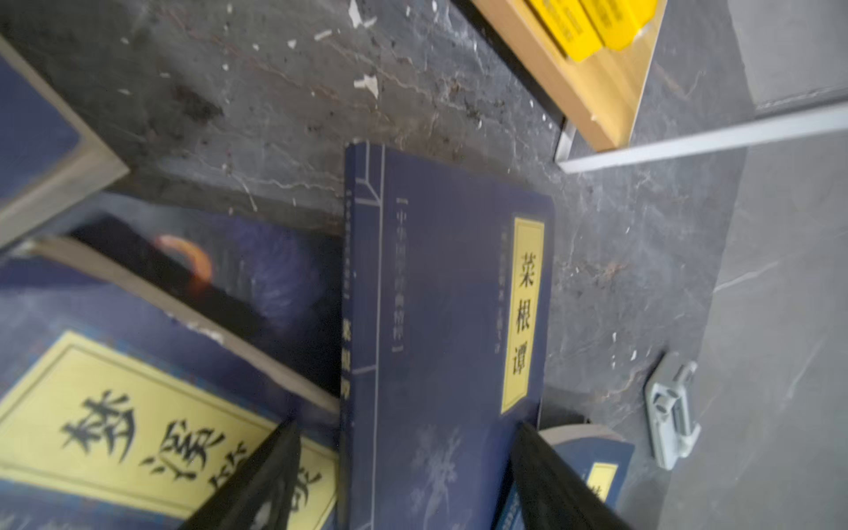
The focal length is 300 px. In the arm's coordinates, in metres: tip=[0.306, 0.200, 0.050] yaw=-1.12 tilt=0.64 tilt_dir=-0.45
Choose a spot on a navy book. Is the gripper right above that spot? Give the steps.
Navy book: at (448, 236)
Where the gripper would land: (387, 419)
Gap right in the image ≈ 0.027 m
Gap up in the image ≈ 0.059 m
Image right, in the arm's axes = (cos(yaw), sin(yaw)) = (cos(-1.12), sin(-1.12)) = (0.436, -0.900)
Image up, in the arm's axes = (-sin(yaw), cos(yaw)) = (0.900, 0.436)
Move = gap right · image right + gap up · image up = 0.027 · (0.436, -0.900) + 0.059 · (0.900, 0.436) = (0.065, 0.001) m
Target = tip + move = (0.306, 0.200) + (0.065, 0.001) = (0.371, 0.201) m
Length of the move = √(0.065² + 0.001²) = 0.065 m
Lined up (within 0.02 m)? 0.065 ≥ 0.02, so no
